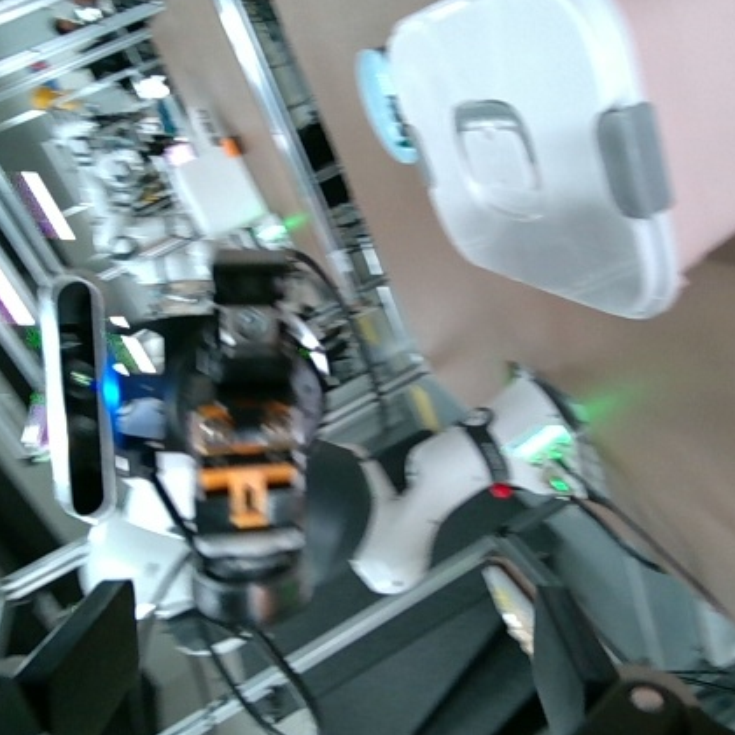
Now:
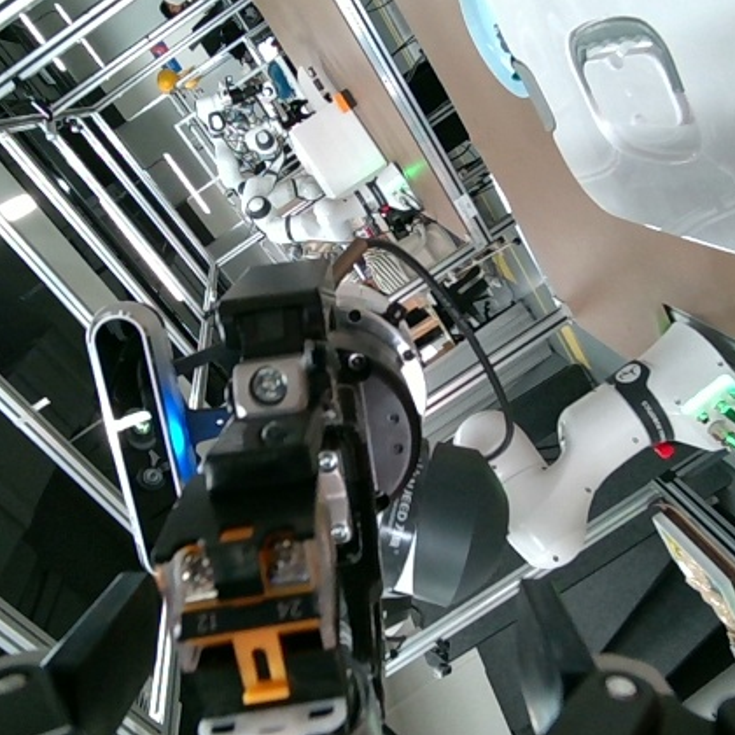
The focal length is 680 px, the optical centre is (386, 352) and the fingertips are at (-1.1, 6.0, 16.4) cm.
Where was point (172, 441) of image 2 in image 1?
[105, 399]
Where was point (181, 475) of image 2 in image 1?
[114, 428]
